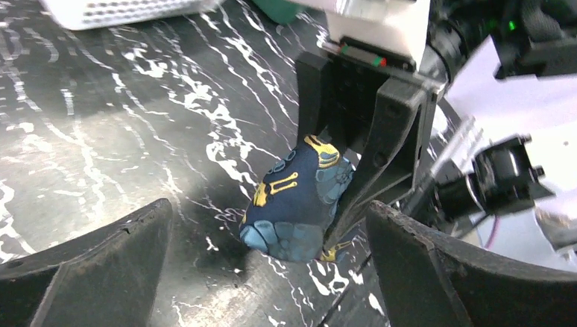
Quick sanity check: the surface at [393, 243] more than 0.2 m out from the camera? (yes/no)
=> No.
